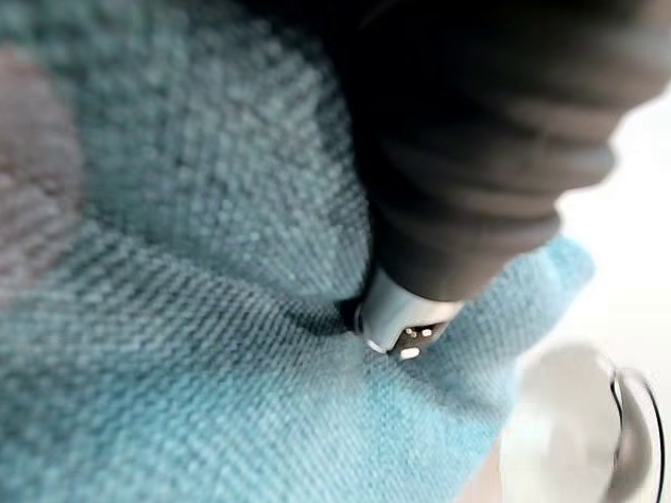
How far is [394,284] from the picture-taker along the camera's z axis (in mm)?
77

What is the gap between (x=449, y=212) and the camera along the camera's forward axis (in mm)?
61

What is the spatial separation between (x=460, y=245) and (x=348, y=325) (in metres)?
0.041

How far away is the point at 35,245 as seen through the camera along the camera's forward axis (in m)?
0.053

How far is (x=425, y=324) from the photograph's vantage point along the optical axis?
8.1 cm

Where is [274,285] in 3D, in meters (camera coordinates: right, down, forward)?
(-0.015, 0.008, 0.076)

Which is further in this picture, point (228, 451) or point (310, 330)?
point (310, 330)

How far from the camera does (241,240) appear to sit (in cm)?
6.7

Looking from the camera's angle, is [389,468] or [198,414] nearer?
[198,414]

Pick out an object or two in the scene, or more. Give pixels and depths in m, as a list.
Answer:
- blue weave [188, 315]: 0.066 m

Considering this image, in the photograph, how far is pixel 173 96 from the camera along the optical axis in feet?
0.171

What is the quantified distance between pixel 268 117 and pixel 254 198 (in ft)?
0.050

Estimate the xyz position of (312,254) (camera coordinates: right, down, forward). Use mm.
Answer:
(-5, 1, 74)

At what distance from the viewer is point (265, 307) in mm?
78

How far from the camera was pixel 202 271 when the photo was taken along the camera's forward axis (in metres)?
0.069

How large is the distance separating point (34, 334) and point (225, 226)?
34 mm
